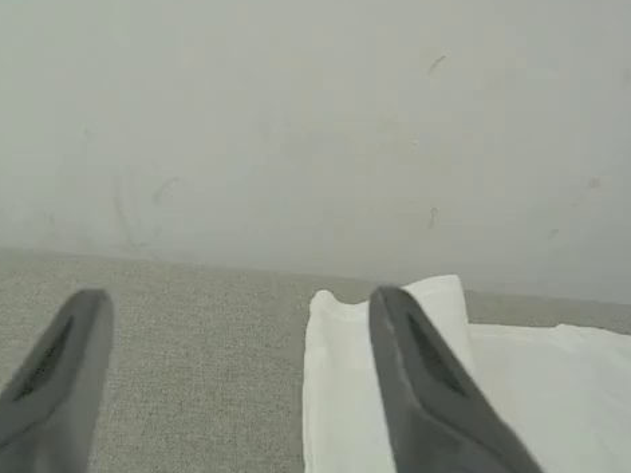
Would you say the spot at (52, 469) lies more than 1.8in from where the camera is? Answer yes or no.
yes
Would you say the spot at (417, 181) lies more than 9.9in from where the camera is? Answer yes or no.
yes
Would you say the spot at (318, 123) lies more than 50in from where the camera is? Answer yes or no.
no
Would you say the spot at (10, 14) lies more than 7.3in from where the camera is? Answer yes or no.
yes
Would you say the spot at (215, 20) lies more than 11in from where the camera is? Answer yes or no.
yes
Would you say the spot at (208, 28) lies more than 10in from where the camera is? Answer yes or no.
yes
